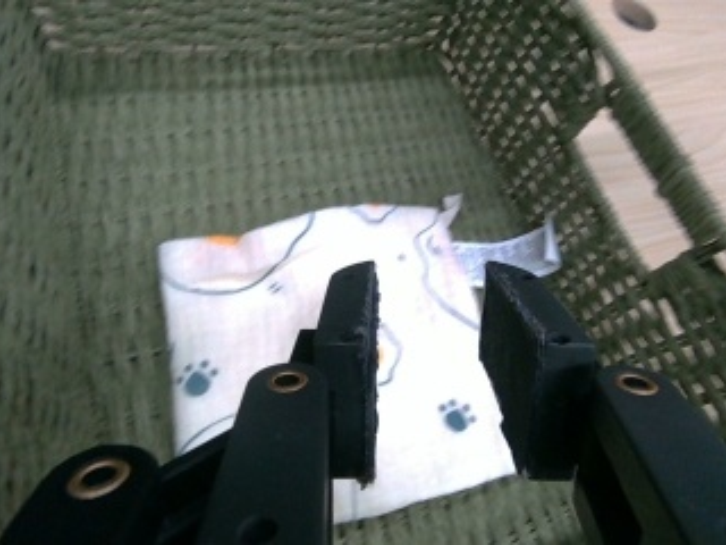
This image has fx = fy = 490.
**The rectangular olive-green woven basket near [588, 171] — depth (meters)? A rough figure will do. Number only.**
0.25

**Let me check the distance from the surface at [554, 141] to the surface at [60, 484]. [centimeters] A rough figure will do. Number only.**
27

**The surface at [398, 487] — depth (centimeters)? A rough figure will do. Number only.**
22

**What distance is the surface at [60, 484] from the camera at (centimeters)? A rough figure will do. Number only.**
6

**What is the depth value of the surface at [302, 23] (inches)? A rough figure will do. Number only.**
13

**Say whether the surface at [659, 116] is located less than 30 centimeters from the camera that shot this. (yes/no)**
yes

